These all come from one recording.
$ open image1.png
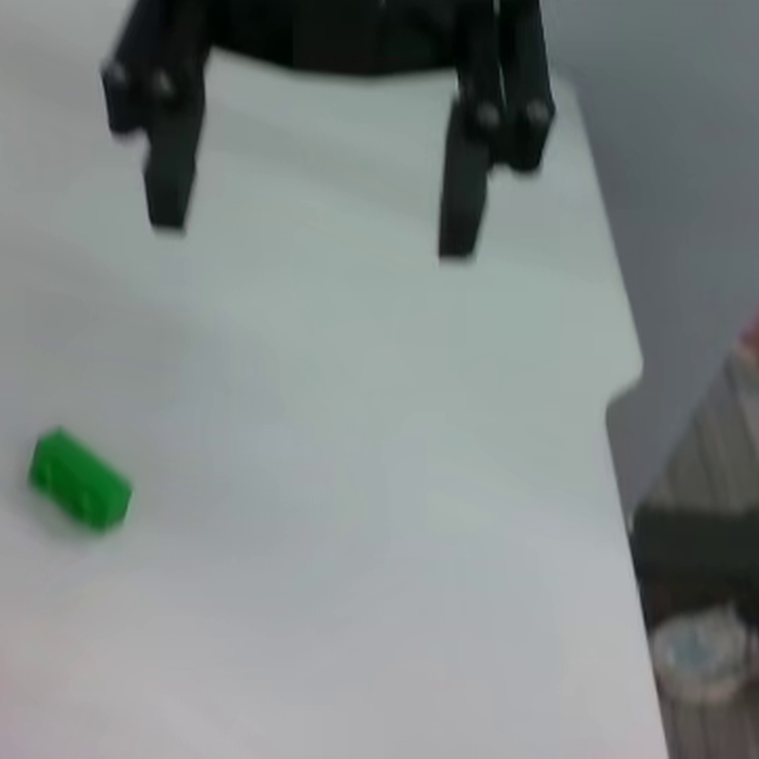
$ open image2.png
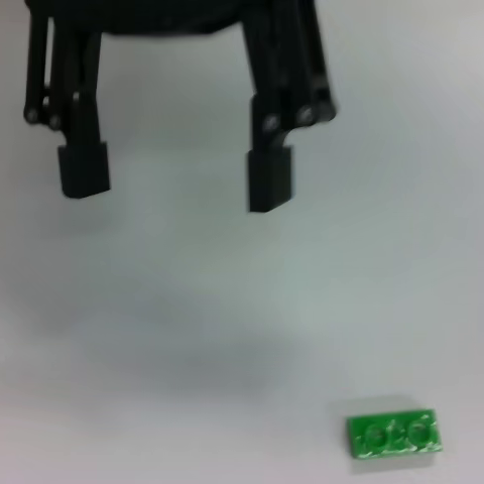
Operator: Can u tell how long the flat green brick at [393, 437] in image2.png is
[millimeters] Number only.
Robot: 33
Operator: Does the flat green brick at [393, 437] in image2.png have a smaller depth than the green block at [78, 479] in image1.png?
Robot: yes
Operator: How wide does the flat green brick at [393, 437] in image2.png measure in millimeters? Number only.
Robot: 16
